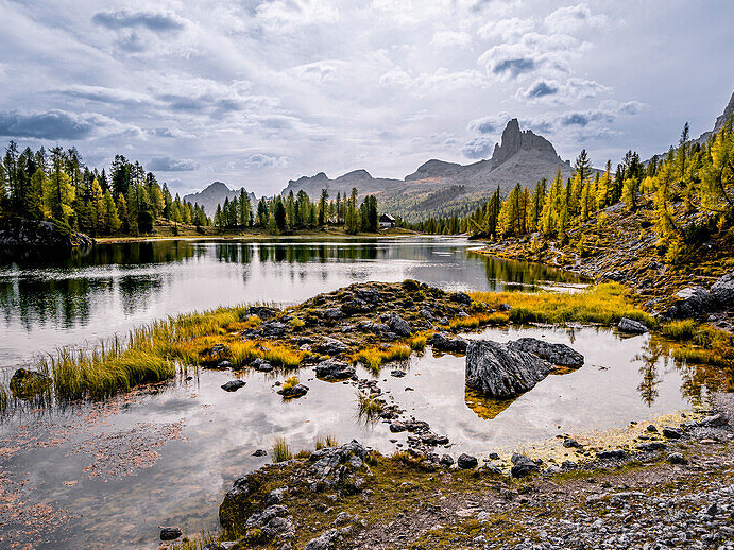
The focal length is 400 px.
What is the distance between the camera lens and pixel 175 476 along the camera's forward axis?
46.4 ft

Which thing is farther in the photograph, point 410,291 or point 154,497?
point 410,291

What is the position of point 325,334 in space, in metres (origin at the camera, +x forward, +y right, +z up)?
(31.54, -2.98, -4.76)

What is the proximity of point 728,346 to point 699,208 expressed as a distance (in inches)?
1480

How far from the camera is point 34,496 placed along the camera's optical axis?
1334cm

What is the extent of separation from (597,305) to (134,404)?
3844 centimetres

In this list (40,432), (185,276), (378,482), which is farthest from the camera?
(185,276)

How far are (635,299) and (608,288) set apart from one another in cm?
676

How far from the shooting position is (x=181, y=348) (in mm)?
27320

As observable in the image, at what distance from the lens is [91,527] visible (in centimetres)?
1180

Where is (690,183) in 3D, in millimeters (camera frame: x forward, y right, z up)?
(65154, 55241, 15397)

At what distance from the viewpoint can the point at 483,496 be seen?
11828 mm

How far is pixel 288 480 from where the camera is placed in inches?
519

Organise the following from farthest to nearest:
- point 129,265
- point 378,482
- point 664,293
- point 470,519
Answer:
1. point 129,265
2. point 664,293
3. point 378,482
4. point 470,519

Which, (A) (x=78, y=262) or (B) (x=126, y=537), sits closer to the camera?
(B) (x=126, y=537)

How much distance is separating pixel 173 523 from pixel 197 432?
5727 mm

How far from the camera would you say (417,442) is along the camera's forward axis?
1571 centimetres

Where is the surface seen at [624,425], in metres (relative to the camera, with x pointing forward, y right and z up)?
(16.03, 10.87, -6.34)

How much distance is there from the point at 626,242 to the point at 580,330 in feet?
167

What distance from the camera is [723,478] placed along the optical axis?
34.9 feet

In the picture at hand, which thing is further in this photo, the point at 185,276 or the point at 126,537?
the point at 185,276

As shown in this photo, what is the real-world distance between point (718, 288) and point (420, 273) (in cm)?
4459

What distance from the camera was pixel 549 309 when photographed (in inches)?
1475
